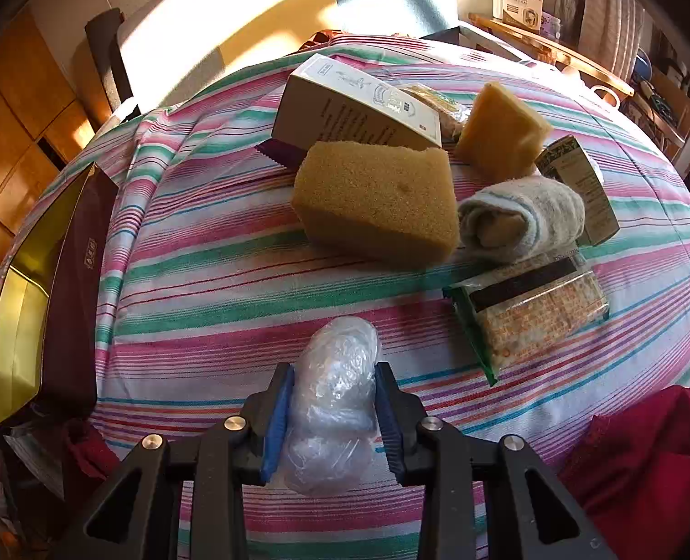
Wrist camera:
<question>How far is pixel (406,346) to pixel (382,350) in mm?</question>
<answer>13</answer>
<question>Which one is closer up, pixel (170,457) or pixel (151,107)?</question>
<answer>pixel (170,457)</answer>
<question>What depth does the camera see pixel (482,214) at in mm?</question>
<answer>132</answer>
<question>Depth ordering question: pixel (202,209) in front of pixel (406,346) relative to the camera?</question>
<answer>no</answer>
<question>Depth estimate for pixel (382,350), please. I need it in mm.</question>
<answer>134</answer>
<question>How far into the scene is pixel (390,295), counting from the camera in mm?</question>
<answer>150</answer>
